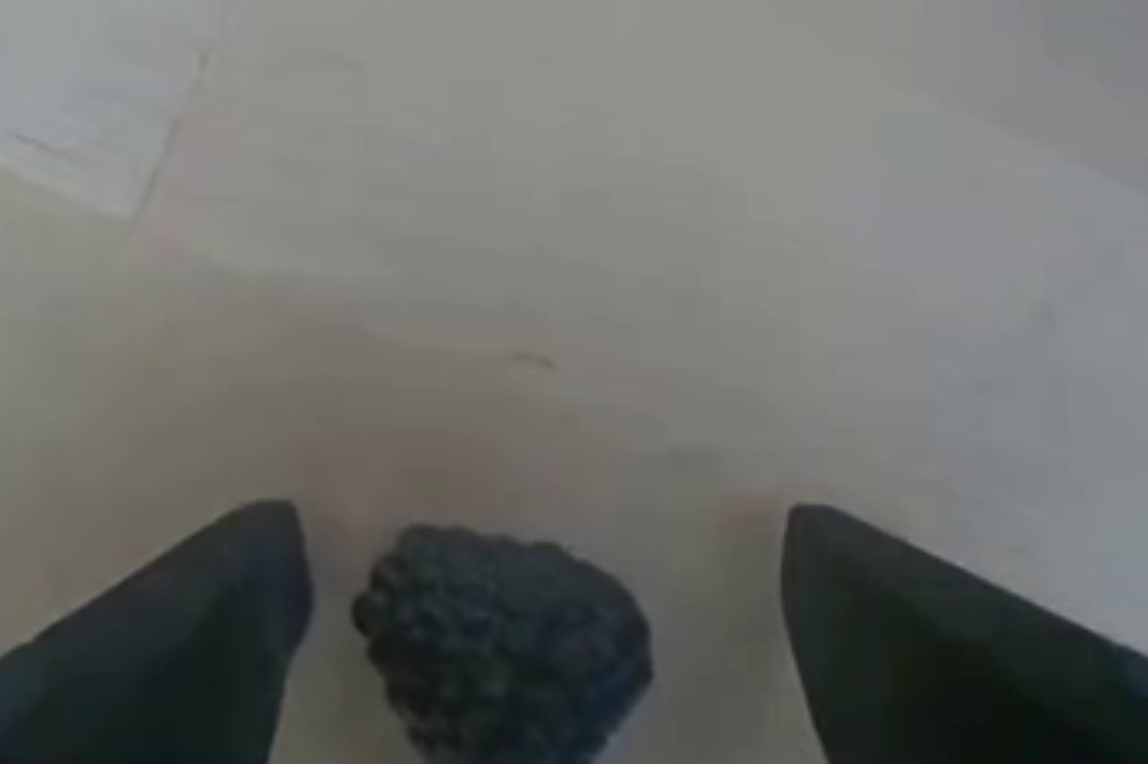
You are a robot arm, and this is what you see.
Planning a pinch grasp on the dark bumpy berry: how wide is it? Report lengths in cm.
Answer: The dark bumpy berry: about 2.8 cm.
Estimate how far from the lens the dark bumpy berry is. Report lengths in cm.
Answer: Close to 10.1 cm.
